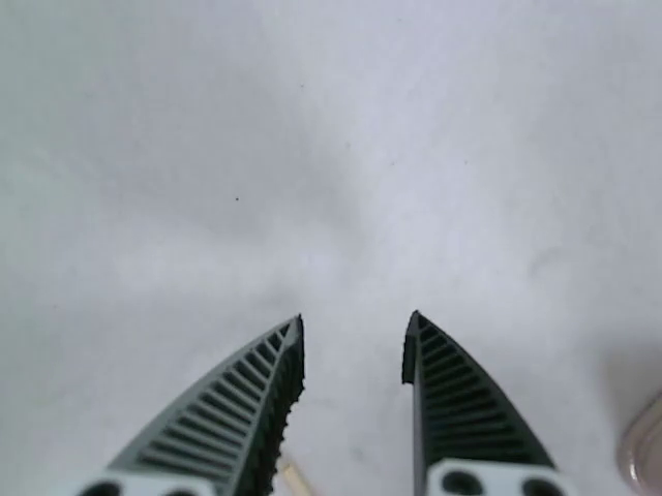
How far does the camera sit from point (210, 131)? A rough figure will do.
About 15 centimetres.
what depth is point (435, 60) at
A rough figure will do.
About 15 centimetres.
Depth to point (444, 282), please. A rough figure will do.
About 16 centimetres.
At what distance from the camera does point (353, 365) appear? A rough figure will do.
About 16 centimetres.
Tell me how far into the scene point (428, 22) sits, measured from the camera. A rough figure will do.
About 15 centimetres.
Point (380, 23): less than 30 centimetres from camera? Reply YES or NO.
YES.
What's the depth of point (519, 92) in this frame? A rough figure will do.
About 16 centimetres.
